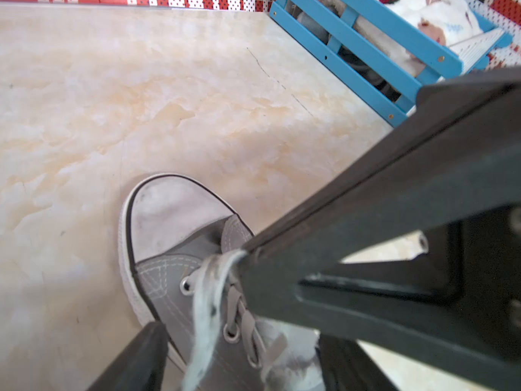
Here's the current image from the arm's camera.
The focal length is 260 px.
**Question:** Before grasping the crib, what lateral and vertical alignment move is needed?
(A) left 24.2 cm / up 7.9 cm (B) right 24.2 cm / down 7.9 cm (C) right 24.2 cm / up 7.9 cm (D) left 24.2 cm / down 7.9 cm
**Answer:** (C)

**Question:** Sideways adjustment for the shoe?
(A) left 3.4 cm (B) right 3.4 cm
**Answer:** (A)

